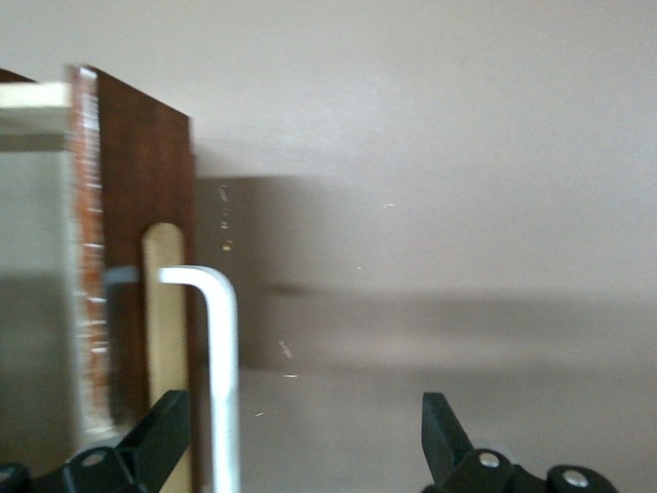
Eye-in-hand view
**What's the move from fingertips to the white U-shaped handle located at [216, 287], per gripper axis? Give it in inches. Round it.**
2 left, 2 up, 1 forward

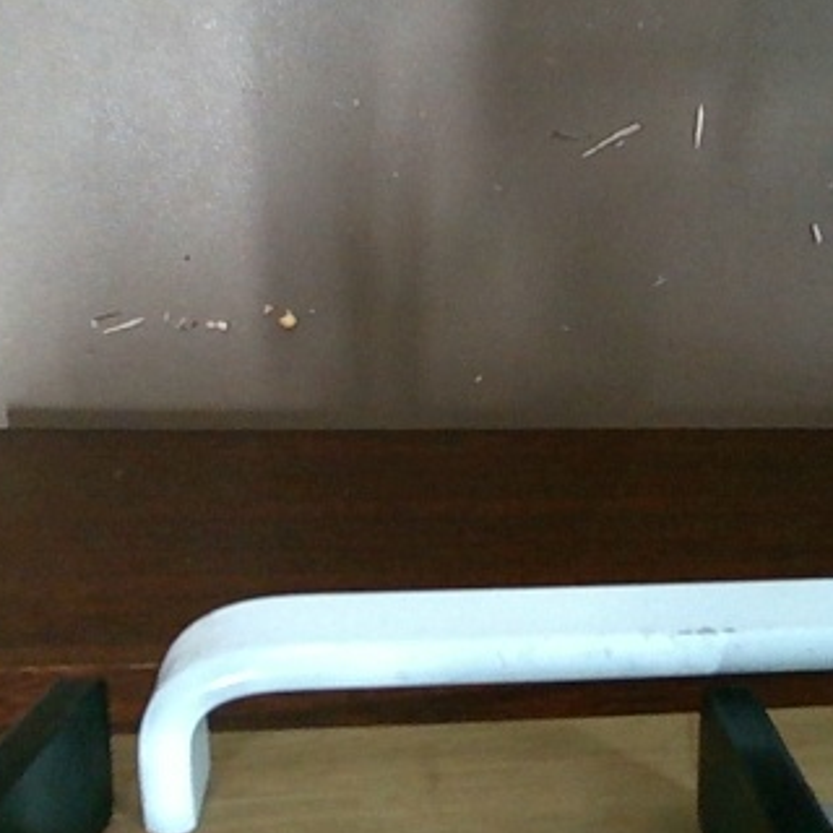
**What's the move from fingertips to the white U-shaped handle located at [376, 641], per gripper axis? Give it in inches. Round it.**
0 left, 1 up, 1 back

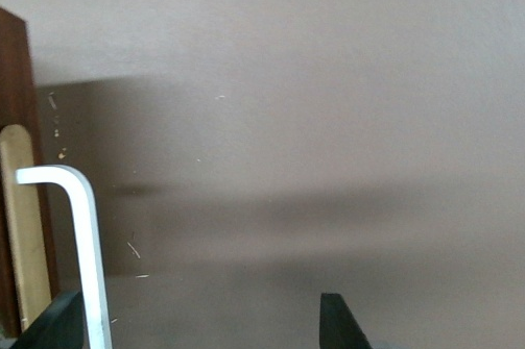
**What's the move from fingertips to the white U-shaped handle located at [74, 182], per gripper axis? Give it in inches. Round it.**
2 left, 2 up, 0 forward

